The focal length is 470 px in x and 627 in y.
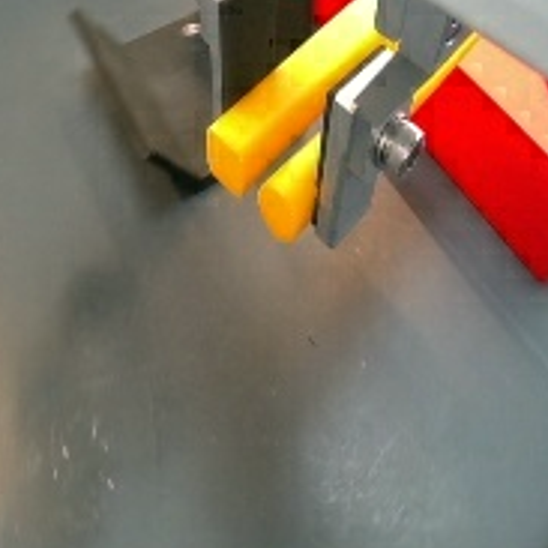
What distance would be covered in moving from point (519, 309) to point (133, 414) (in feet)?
0.641

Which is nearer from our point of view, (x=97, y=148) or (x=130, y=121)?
(x=130, y=121)

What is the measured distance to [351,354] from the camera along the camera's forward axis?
23.0 cm

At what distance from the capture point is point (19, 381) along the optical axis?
8.55 inches

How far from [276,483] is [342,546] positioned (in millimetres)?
32

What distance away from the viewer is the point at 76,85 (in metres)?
0.316

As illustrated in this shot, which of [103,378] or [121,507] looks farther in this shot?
[103,378]

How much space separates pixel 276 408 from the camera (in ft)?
0.708

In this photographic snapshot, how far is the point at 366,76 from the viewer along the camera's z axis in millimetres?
114

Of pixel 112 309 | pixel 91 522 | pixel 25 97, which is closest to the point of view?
pixel 91 522

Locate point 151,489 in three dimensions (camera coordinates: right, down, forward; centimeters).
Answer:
(-5.2, 6.8, 19.8)

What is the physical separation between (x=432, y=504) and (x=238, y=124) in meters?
0.143

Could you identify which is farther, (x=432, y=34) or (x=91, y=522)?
(x=91, y=522)

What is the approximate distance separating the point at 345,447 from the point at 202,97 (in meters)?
0.188

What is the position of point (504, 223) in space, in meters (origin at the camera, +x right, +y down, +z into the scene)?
(0.126, -0.021, 0.259)

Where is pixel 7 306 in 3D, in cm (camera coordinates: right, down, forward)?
(-13.7, 1.3, 23.5)

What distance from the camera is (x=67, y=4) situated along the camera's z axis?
36.0 centimetres

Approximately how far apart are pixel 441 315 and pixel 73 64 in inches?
10.85

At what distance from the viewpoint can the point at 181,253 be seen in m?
0.254

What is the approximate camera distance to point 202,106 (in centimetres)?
29.8

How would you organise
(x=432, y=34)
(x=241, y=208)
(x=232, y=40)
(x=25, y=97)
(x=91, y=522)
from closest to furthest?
(x=432, y=34) < (x=232, y=40) < (x=91, y=522) < (x=241, y=208) < (x=25, y=97)

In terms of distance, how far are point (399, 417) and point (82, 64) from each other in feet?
0.904

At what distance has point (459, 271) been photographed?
254 mm
